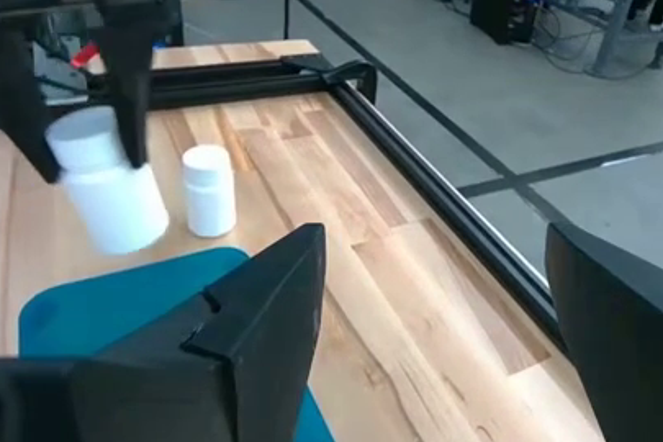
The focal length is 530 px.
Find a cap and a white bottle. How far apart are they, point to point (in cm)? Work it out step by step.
Cap: pixel (82, 138), depth ≈ 24.4 cm
White bottle: pixel (112, 189), depth ≈ 25.9 cm
Offset across the image ≈ 2.5 cm
Depth offset = 25.9 - 24.4 = 1.5 cm
Straight-line distance = √(offset across the image² + depth offset²) = √(2.5² + 1.5²) = 2.9 cm
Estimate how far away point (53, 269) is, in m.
0.399
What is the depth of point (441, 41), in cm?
353.8
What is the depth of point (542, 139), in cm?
256.1
